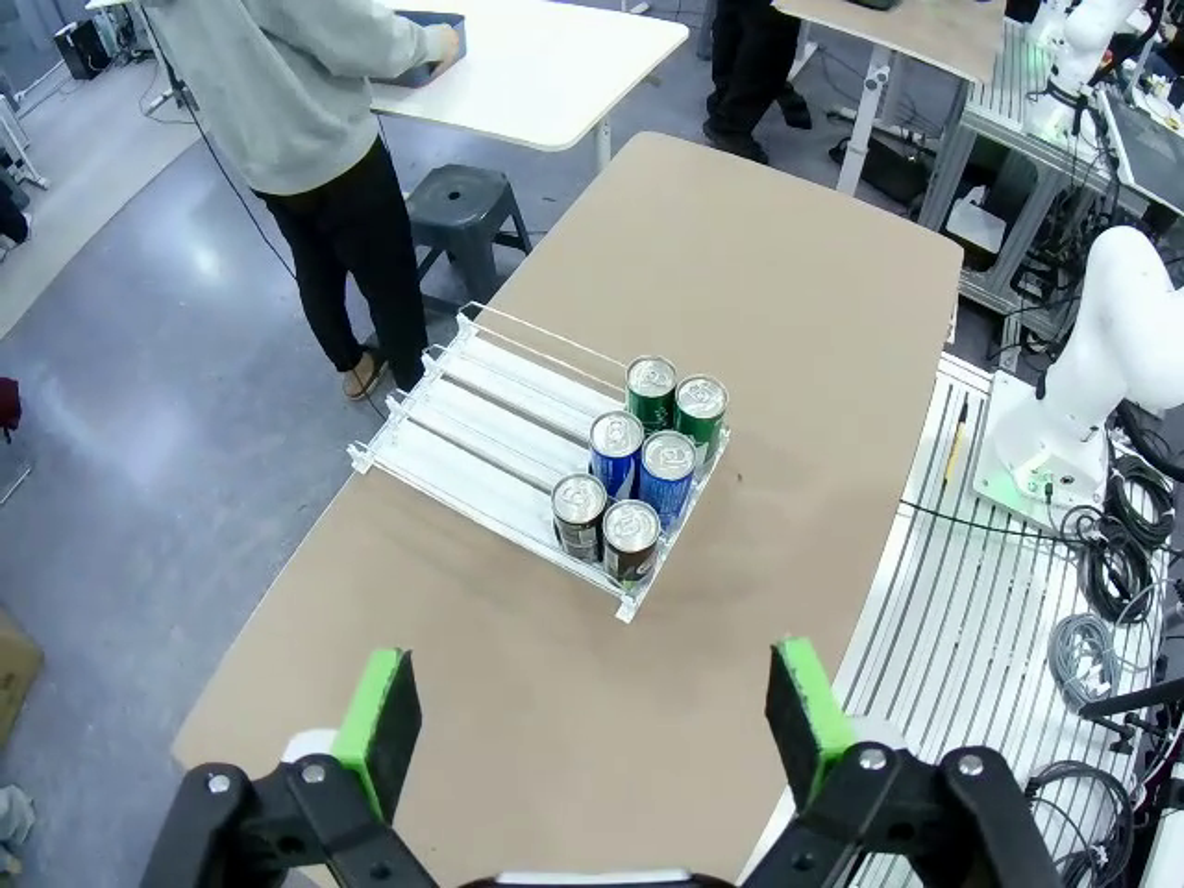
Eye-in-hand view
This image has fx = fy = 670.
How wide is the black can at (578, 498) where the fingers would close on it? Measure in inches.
My estimate is 1.7 inches.
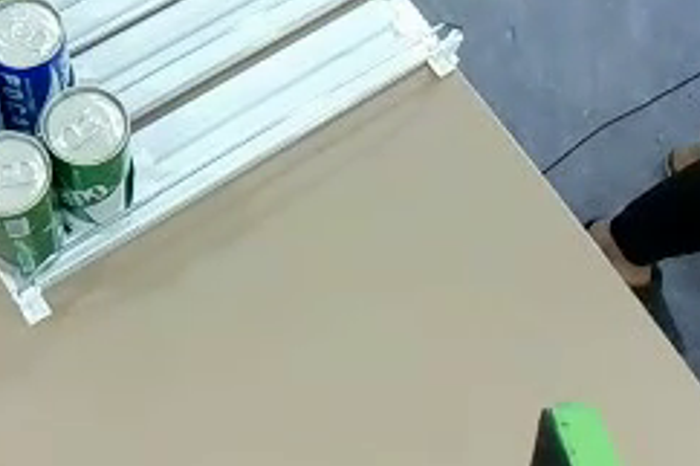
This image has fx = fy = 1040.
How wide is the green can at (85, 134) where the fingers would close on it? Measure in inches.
My estimate is 1.9 inches.
